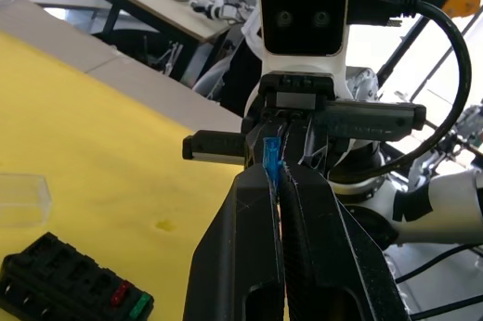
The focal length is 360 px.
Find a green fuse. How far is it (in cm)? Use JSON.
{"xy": [140, 303], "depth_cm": 22.6}
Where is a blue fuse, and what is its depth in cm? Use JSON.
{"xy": [270, 143], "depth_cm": 10.1}
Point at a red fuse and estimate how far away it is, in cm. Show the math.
Position in the image: (118, 296)
Edge pixels: (112, 306), (128, 282)
Size in the image = sqrt((128 - 112)^2 + (306 - 282)^2) = 29 px
Real size ≈ 1.8 cm
Distance from the camera = focal length * real size / size in the image = 360 * 1.8 / 29 = 22.3 cm
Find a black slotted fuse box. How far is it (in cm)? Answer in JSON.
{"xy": [52, 287], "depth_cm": 21.3}
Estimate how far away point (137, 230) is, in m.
0.323
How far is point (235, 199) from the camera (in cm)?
7.5
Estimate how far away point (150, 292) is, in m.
0.275
